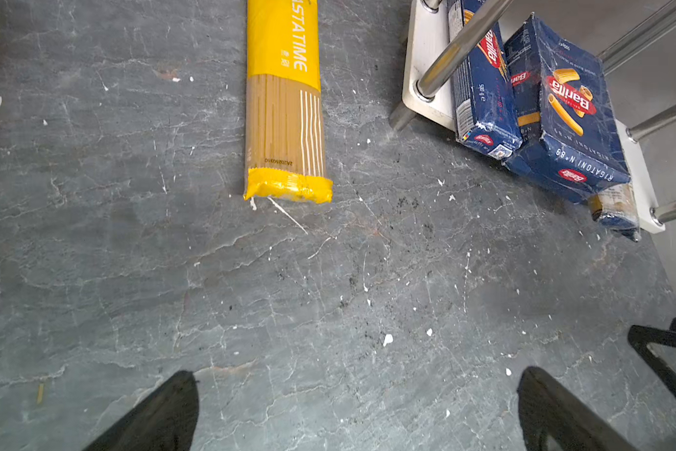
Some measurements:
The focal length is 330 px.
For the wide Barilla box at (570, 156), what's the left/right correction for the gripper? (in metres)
0.238 to the right

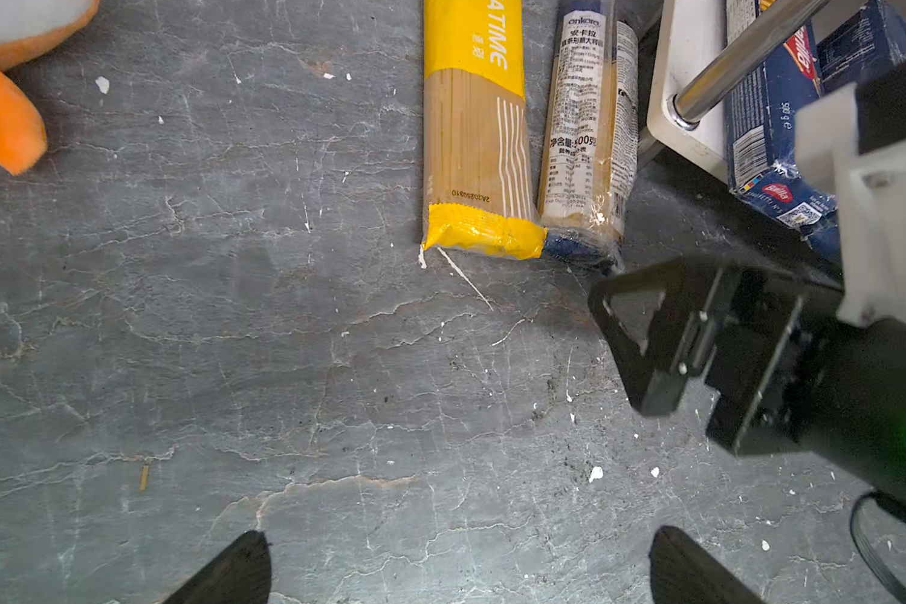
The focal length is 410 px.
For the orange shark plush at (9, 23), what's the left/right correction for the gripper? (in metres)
0.205 to the left

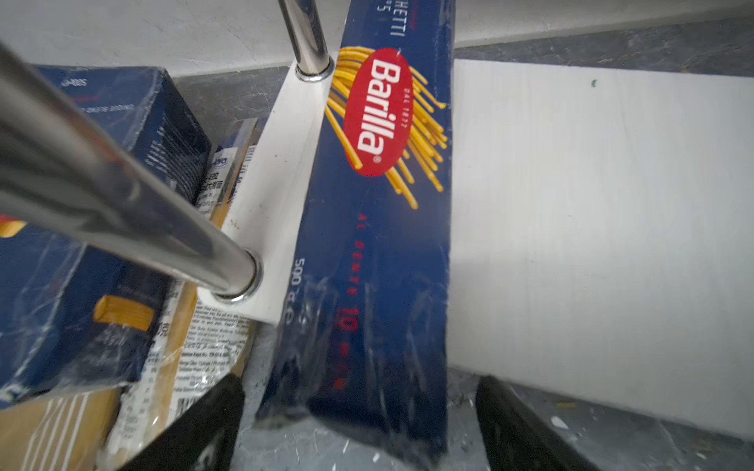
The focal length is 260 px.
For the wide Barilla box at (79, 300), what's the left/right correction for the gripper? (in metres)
0.141 to the left

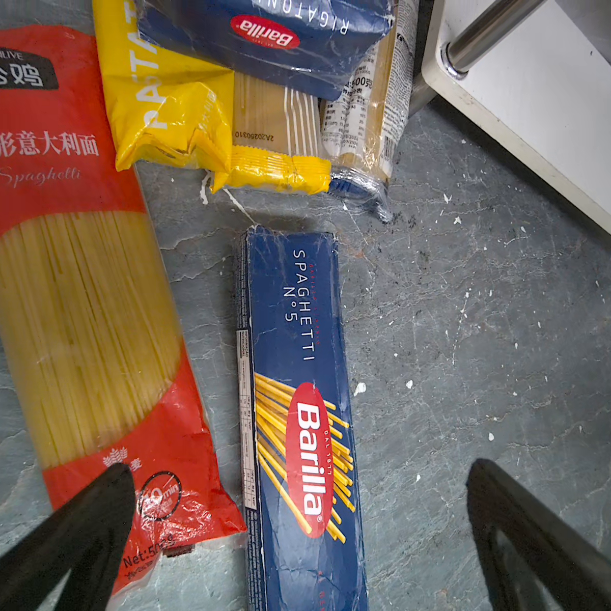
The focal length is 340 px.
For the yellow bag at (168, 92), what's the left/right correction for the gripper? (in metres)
0.072 to the left

